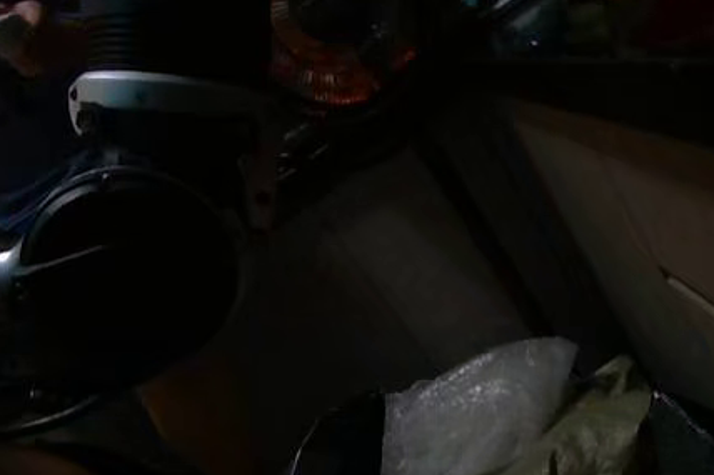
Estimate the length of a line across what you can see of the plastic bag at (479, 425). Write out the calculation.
Real size ≈ 16.2 cm
Opposite edges: (454, 369), (499, 469)
Size in pixels = √((499 − 454)² + (469 − 369)²) = 110 px
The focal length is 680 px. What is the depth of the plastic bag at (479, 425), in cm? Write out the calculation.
Distance = focal length × real size ÷ size in pixels = 680 × 16.2 ÷ 110 = 100.1 cm
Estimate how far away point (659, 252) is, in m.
0.589
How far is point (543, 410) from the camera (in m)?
0.933
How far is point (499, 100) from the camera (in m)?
0.833
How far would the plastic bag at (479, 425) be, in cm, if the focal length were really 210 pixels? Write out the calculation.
Distance = focal length × real size ÷ size in pixels = 210 × 16.2 ÷ 110 = 30.9 cm
